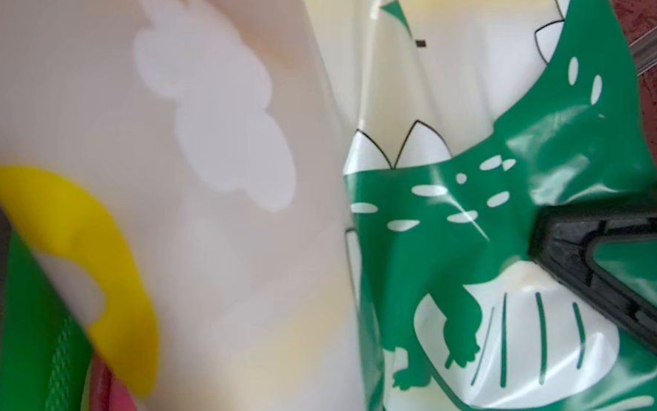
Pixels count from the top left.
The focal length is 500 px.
- From the camera, how far is the spot at pixel (30, 386) (mm)? Roughly is fine. Number only.
= 202
- Camera distance of the spot at pixel (180, 88) (mm)? Roughly is fine. Number only.
= 66
- How far from the camera would you say the spot at pixel (416, 159) is (mm)? Roughly is fine. Number only.
= 153
